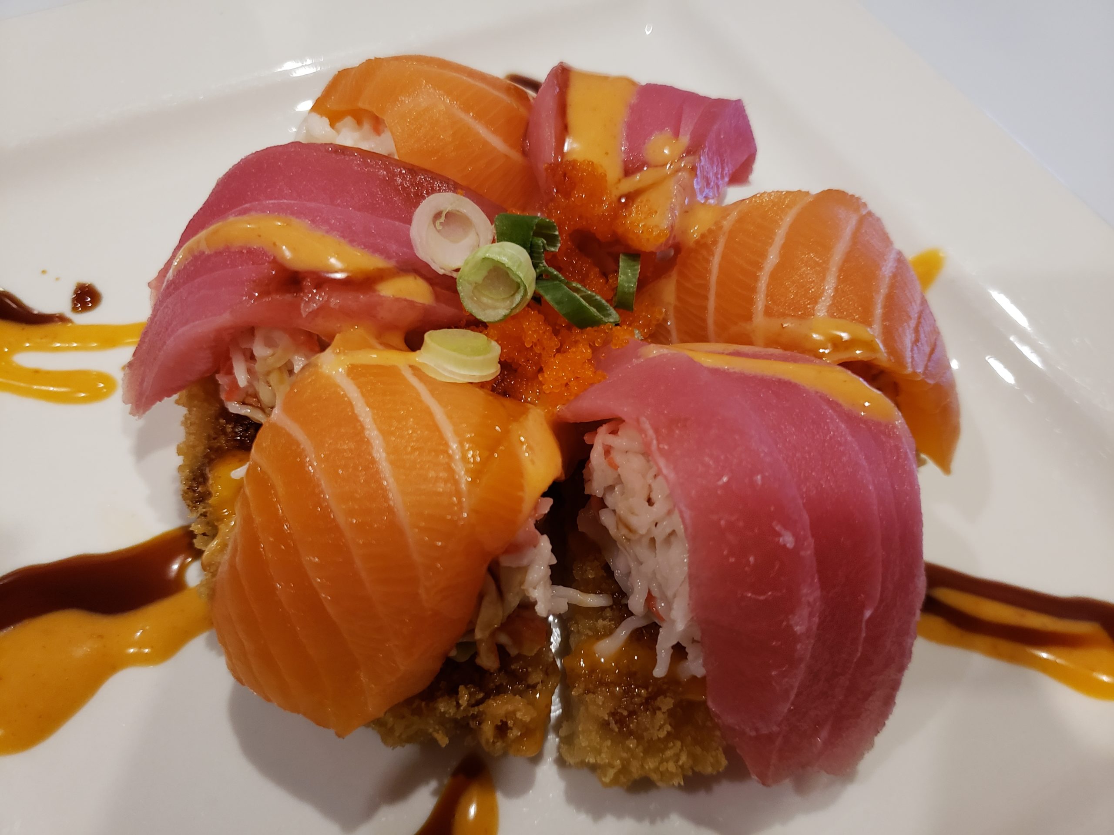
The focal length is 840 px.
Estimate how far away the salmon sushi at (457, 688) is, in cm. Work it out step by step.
Endpoints: (179, 474), (546, 730)
Physical span ≈ 8.6 cm
Span in the image = √((546 − 179)² + (730 − 474)²) = 447 px
Depth = focal length × physical span ÷ span in the image = 840 × 8.6 ÷ 447 = 16.2 cm
